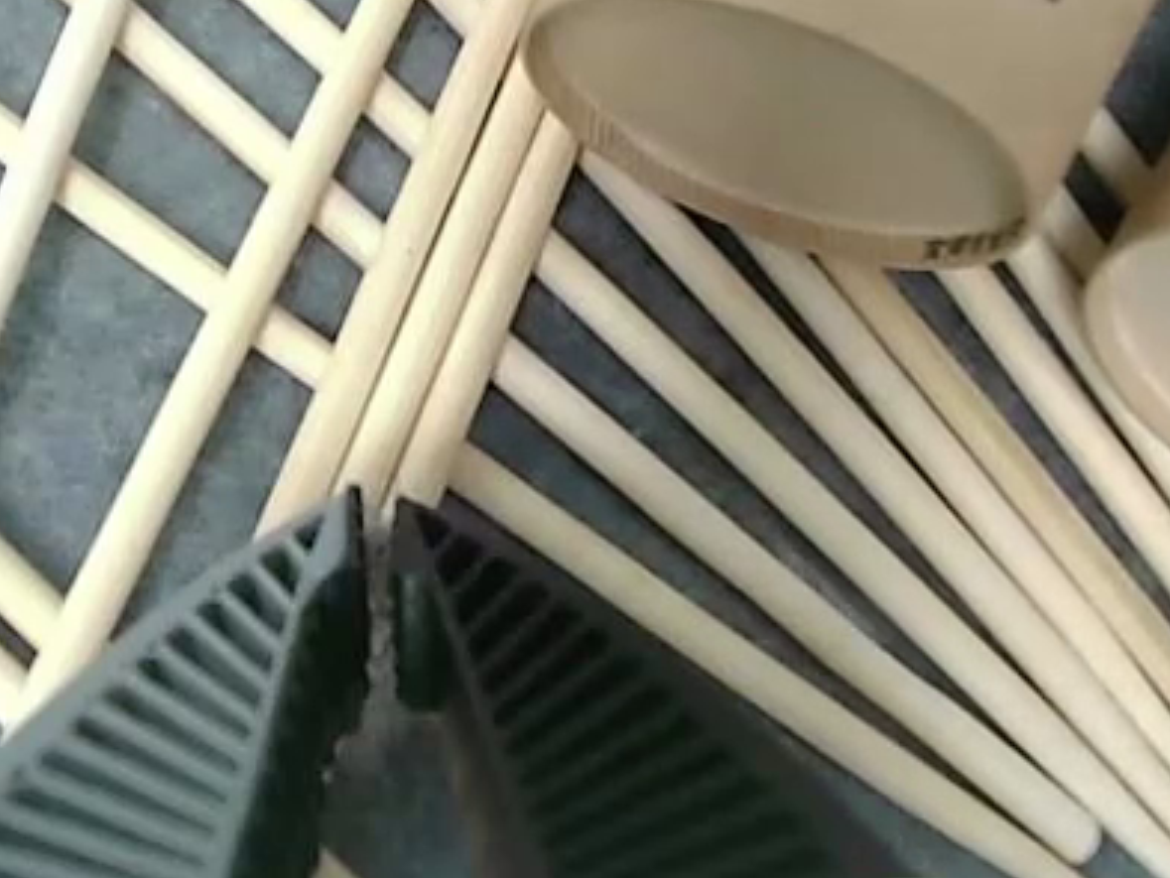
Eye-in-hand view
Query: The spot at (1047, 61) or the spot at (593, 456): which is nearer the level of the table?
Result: The spot at (593, 456)
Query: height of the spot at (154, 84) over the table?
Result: Approx. 0.0 inches
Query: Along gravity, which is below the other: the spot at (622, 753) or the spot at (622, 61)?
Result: The spot at (622, 61)
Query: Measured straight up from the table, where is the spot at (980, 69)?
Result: Approx. 2.2 inches
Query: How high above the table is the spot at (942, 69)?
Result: Approx. 2.2 inches
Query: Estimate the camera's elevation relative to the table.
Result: Approx. 6.0 inches
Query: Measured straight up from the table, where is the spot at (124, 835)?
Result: Approx. 2.3 inches
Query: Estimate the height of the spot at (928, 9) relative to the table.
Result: Approx. 2.3 inches
